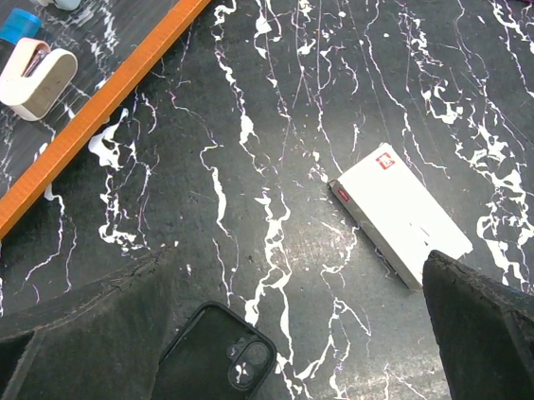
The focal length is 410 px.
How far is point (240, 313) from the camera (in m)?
0.334
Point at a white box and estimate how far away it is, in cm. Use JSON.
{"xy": [403, 220], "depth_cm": 32.5}
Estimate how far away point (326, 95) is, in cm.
38.4
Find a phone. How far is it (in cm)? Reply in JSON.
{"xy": [220, 357], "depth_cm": 32.3}
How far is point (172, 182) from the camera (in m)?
0.357
